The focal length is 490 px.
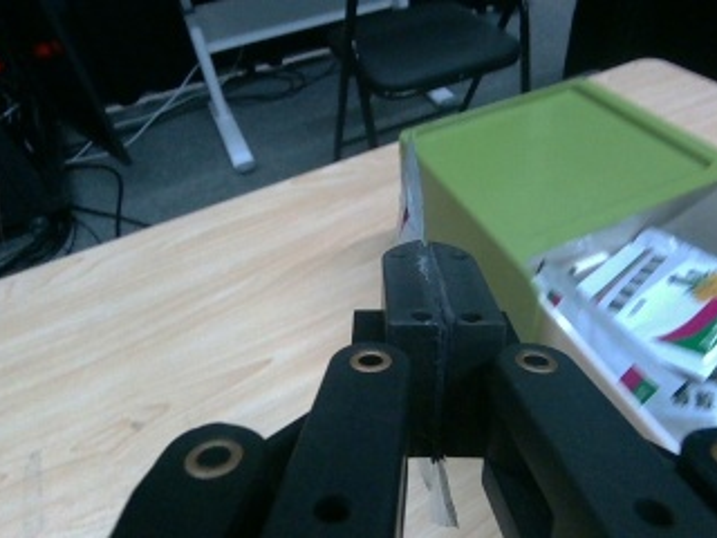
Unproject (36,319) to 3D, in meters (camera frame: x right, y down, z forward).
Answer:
(-0.253, 0.040, 0.392)

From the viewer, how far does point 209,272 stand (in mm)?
407

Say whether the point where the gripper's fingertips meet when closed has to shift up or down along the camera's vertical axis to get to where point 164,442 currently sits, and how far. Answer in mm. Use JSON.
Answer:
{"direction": "down", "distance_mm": 100}

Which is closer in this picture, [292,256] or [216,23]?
[292,256]

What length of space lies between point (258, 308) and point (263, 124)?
1.551 meters

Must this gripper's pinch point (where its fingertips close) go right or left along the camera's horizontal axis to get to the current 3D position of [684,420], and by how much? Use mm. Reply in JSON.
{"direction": "right", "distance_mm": 122}

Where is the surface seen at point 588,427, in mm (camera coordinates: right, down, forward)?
(29, 20, 60)

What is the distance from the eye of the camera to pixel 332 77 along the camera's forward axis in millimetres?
1990

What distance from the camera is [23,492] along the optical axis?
295 millimetres

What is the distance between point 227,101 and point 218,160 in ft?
1.330

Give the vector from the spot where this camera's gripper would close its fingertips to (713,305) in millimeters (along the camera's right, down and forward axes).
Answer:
(147, 9, 100)

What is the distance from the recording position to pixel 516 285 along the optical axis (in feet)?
0.689

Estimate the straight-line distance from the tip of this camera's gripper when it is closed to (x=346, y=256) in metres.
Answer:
0.291

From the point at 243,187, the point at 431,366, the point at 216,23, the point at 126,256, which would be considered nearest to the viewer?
the point at 431,366

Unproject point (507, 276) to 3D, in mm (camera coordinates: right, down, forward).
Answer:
(67, 3, 215)

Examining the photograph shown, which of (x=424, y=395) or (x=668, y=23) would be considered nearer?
(x=424, y=395)

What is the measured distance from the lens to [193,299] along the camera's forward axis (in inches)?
15.28

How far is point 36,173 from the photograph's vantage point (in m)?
1.369

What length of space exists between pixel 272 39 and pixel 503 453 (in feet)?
7.187

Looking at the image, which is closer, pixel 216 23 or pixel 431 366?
pixel 431 366

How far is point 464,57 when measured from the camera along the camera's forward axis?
1.009 m

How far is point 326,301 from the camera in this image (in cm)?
37.2

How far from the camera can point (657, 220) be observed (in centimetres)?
26.5

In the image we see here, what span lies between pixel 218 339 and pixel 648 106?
1.634ft

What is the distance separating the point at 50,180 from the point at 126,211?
0.711 feet

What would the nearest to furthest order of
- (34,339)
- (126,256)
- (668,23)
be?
(34,339) < (126,256) < (668,23)

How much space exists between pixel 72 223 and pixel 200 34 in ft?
2.360
